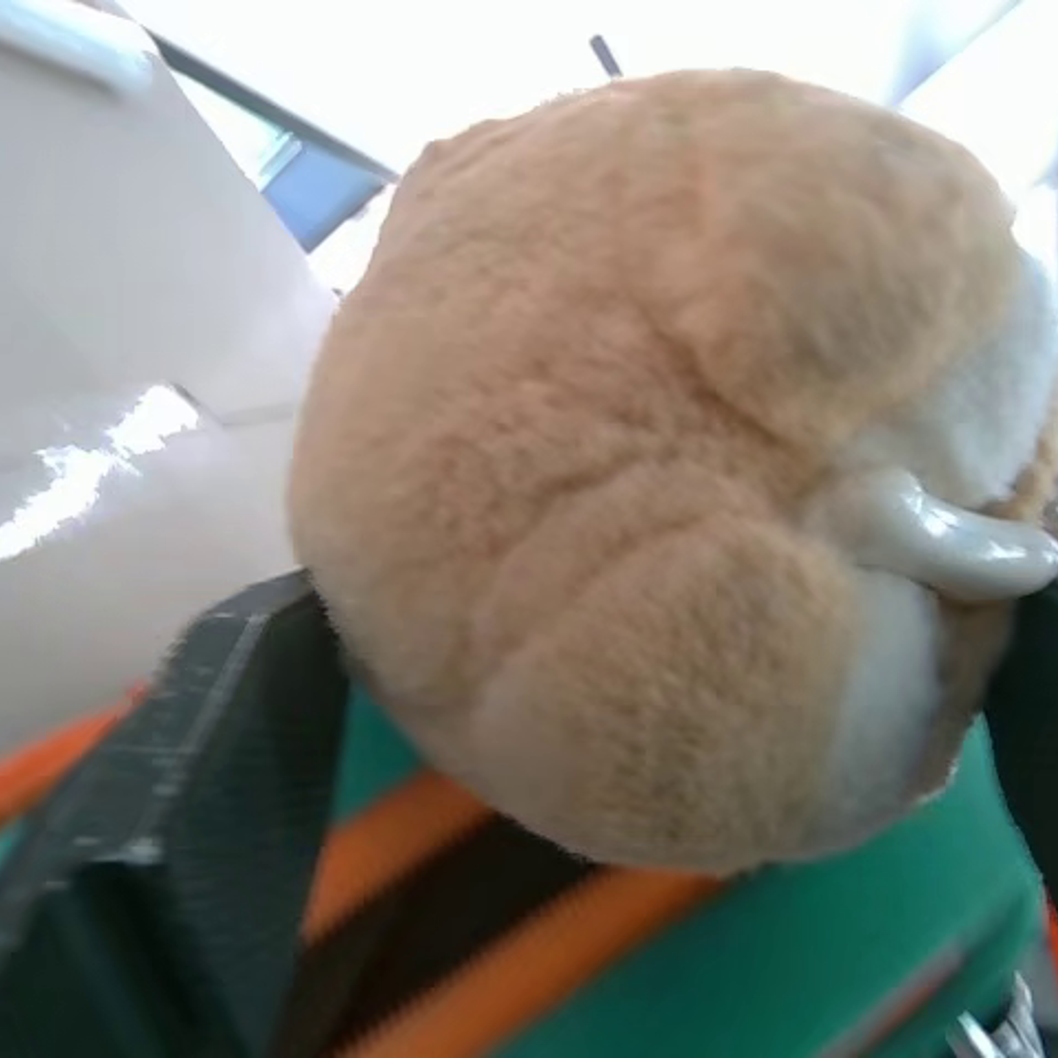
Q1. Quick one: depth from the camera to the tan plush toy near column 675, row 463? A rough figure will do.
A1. Approximately 7 centimeters.

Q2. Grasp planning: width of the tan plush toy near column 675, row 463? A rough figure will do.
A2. 7 centimeters wide.

